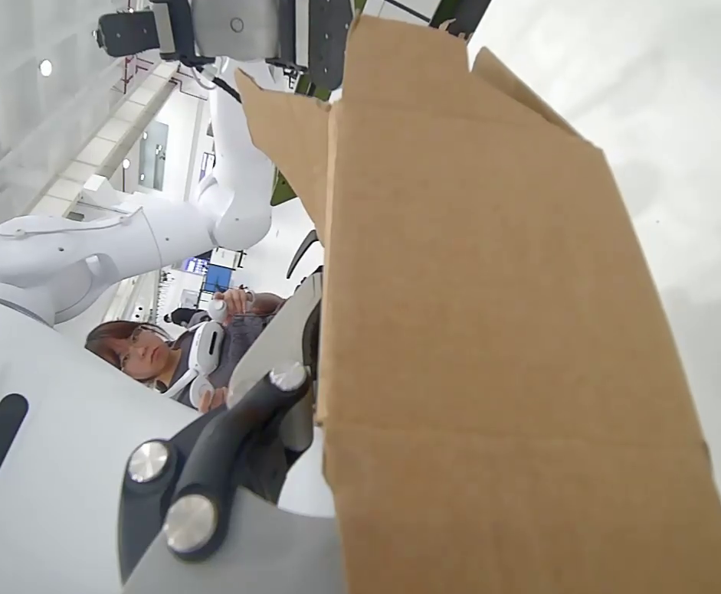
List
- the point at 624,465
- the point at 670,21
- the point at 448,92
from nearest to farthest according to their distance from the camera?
the point at 624,465 → the point at 448,92 → the point at 670,21

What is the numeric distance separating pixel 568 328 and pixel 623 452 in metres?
0.021

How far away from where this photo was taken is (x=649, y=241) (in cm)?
27.2

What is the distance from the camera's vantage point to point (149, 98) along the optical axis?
5.728 meters

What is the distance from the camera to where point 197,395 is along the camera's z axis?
0.960 m

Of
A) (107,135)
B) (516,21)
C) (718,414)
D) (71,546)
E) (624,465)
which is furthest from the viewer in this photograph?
(107,135)

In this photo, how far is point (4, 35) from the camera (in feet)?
11.454

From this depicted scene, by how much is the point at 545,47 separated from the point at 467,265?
467 mm

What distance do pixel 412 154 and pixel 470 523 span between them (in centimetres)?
7.0

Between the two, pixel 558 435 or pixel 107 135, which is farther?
pixel 107 135

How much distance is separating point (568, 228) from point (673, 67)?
32.1 centimetres

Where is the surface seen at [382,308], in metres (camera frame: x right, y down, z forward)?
(0.003, 0.002, 0.064)

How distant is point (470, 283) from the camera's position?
68 millimetres

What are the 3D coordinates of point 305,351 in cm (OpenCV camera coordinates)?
(-1.4, 1.3, 9.1)

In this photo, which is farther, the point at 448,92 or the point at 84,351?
the point at 84,351

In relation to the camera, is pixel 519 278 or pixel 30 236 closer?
pixel 519 278

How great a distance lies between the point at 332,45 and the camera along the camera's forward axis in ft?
0.661

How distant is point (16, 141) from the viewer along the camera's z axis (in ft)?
13.891

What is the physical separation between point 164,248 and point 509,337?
0.516 meters

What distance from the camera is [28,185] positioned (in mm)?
4592

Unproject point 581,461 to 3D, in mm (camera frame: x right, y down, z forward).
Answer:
(33, 25, 56)

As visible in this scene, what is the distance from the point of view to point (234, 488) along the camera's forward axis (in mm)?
63

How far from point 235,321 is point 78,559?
80.0cm
